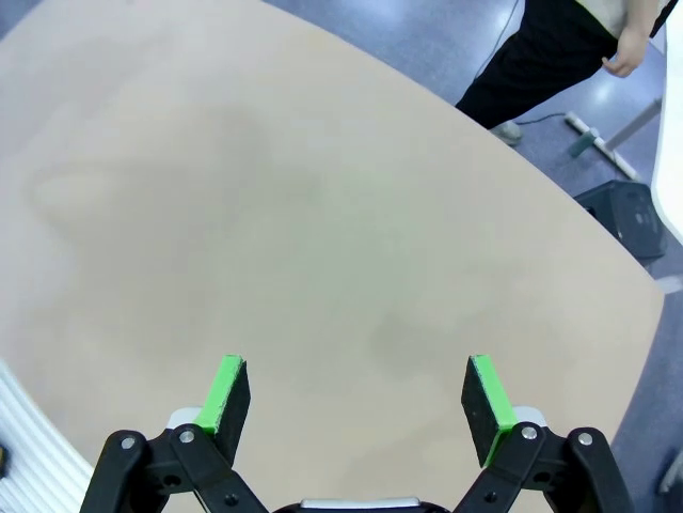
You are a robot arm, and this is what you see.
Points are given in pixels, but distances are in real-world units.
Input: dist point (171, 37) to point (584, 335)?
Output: About 66.8 cm.
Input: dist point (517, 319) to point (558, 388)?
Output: About 9.8 cm.
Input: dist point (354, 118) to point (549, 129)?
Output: About 154.2 cm.
